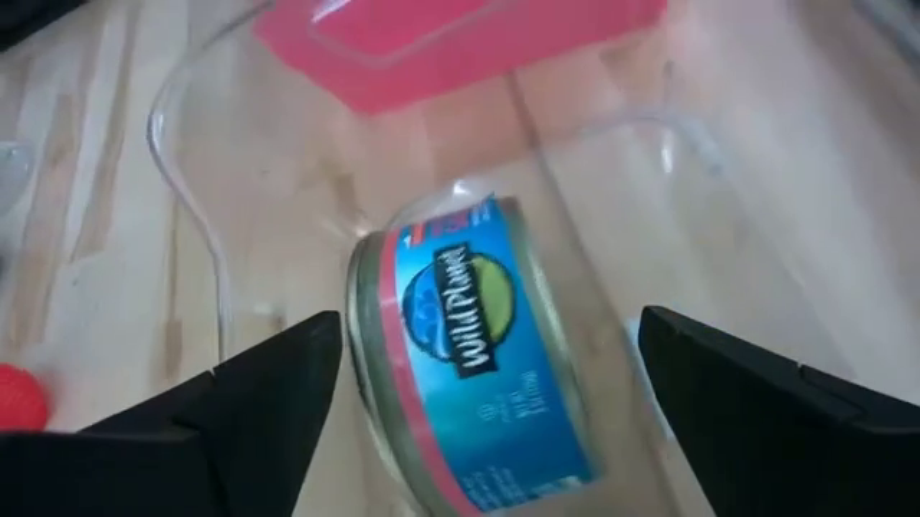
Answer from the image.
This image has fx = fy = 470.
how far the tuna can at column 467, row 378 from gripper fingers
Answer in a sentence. The distance separating the tuna can at column 467, row 378 from the fingertips is 0.5 inches.
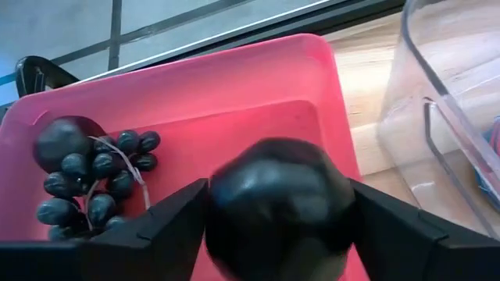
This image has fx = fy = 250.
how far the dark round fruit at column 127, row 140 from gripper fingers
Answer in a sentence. The distance separating the dark round fruit at column 127, row 140 from the fingertips is 5.6 inches.
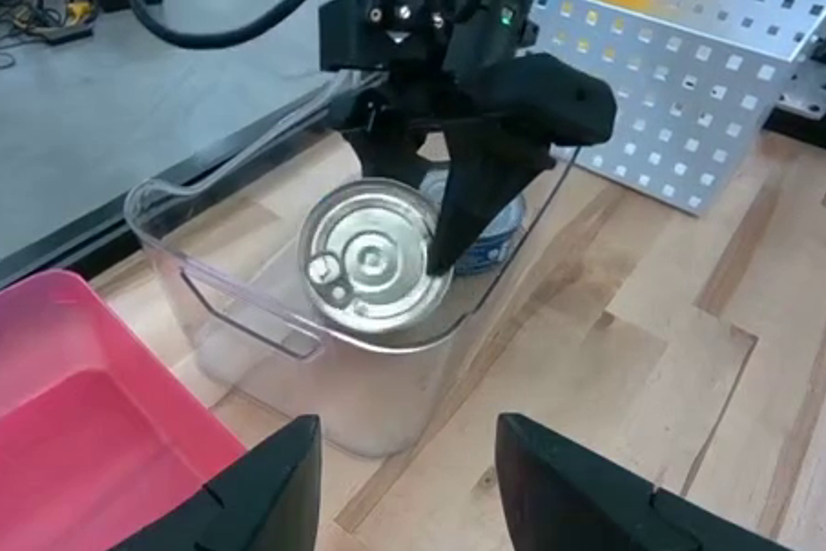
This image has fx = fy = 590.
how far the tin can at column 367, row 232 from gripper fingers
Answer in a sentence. The distance separating the tin can at column 367, row 232 from the fingertips is 9.0 inches.
